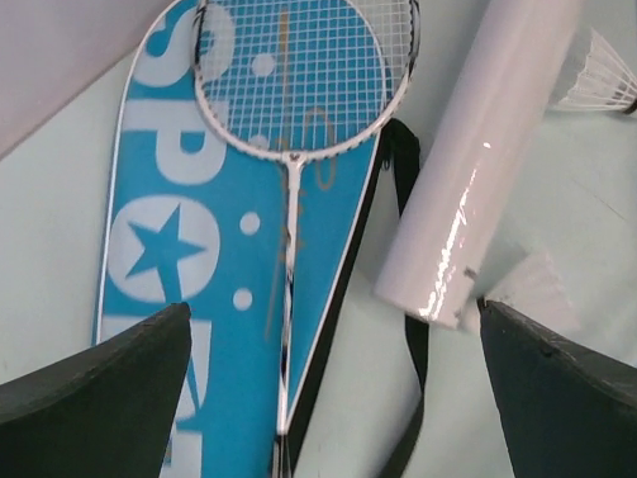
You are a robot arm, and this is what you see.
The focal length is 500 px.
(1) How do pixel column 315, row 255 and pixel column 122, row 53 compare, which is closer to the camera?
Solution: Pretty sure it's pixel column 315, row 255.
(2) How do pixel column 305, row 372 and pixel column 132, row 85 compare, which is closer to the camera?
Solution: Pretty sure it's pixel column 305, row 372.
(3) Work out how far pixel column 113, row 325 is from the camera's viewpoint.
Solution: Pixel column 113, row 325 sits about 427 mm away.
(4) Depth to pixel column 281, row 150, please.
Solution: The camera is 408 mm from pixel column 281, row 150.
(5) Camera-to-pixel column 126, row 129 range?
Solution: I'd estimate 449 mm.
